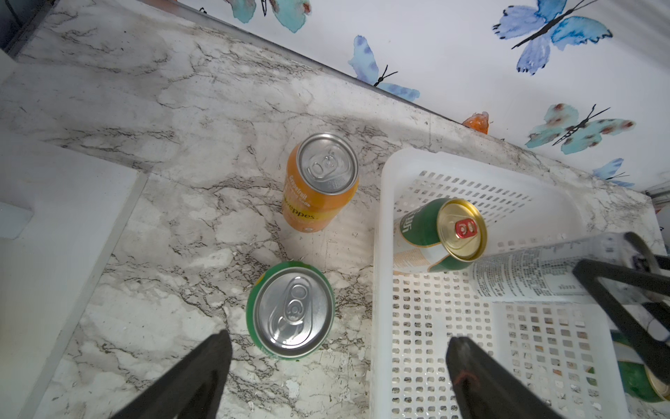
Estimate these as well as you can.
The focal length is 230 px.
After mirroring the image left-to-right, which would appear higher, the orange can at (319,181) or the bright green can at (290,309)? Return JSON.

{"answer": "the orange can"}

Scanning this photo from bottom to top, which do you reach first, the orange can at (319,181) or the bright green can at (290,309)? Return JSON.

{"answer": "the bright green can"}

